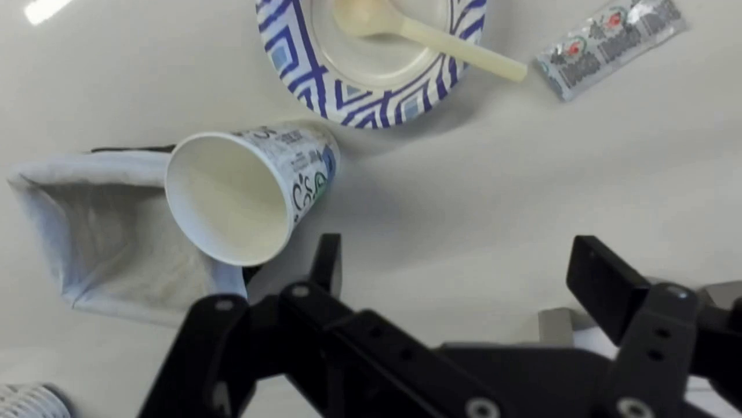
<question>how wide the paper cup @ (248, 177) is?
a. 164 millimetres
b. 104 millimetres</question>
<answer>b.</answer>
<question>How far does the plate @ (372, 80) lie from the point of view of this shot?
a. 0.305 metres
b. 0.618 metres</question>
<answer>a.</answer>
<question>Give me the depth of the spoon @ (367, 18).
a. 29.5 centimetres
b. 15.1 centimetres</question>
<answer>a.</answer>
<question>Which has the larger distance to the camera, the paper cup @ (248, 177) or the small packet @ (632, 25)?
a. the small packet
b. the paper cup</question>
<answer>b.</answer>
